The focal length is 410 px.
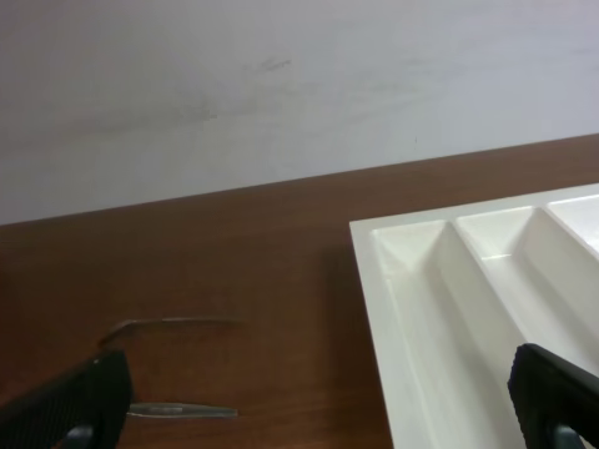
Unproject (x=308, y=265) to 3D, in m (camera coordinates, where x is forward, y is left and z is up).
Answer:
(0.434, -0.011, -0.043)

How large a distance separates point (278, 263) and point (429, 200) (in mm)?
208

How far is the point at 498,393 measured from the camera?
0.891 feet

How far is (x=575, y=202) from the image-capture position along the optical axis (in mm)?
360

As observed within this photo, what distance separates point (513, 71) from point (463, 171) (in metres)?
0.156

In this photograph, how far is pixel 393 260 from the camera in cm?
38.6

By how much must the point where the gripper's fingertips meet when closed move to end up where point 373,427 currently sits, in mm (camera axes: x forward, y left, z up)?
(171, -45, -101)

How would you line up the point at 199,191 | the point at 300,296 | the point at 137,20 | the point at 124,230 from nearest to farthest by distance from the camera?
the point at 300,296
the point at 137,20
the point at 124,230
the point at 199,191

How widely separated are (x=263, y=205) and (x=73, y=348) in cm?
28.7

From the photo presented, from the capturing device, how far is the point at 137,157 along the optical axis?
61.7 cm

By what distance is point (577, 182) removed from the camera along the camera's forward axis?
0.471 metres

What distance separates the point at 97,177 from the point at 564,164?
26.37 inches

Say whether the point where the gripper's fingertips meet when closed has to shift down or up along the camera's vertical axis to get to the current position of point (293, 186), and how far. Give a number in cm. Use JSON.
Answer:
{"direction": "up", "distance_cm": 9.1}

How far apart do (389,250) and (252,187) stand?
1.019ft

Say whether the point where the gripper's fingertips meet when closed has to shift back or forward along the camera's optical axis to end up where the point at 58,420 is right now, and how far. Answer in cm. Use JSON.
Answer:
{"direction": "back", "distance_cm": 2.2}

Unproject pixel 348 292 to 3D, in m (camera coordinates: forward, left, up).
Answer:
(0.385, -0.048, -0.065)

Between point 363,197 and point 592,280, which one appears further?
point 363,197

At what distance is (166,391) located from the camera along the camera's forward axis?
32.5 cm

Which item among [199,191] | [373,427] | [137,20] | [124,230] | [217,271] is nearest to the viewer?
[373,427]

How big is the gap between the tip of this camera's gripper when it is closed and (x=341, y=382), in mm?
224

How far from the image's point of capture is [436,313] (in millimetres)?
346

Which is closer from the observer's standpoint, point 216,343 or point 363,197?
point 216,343

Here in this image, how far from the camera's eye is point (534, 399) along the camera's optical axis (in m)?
0.083

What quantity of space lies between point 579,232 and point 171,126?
525mm

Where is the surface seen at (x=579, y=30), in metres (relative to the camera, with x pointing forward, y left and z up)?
(0.519, -0.377, 0.262)

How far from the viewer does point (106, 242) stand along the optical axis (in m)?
0.563

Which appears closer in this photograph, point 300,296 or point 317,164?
point 300,296
